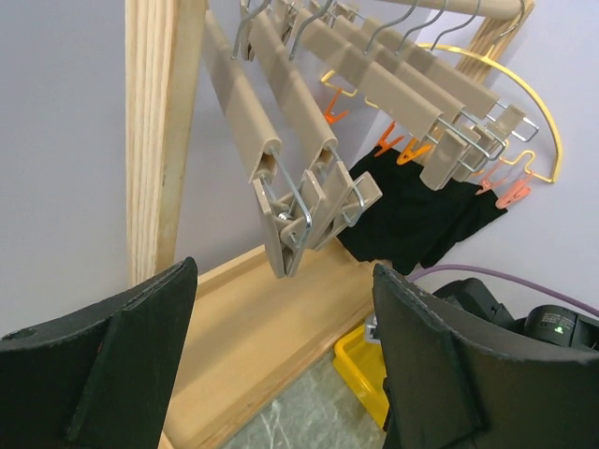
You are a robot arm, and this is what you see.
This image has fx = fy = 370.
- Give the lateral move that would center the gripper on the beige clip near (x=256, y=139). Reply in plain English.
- The TCP must translate sideways to align with the beige clip near (x=256, y=139), by 1.6 cm left.
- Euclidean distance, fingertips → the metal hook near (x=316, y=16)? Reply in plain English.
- The metal hook near (x=316, y=16) lies roughly 30.2 cm from the fingertips.
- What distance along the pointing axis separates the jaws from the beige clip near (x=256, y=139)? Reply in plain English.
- Measured along the approach axis, the fingertips are short of the beige clip near (x=256, y=139) by 7.0 cm.
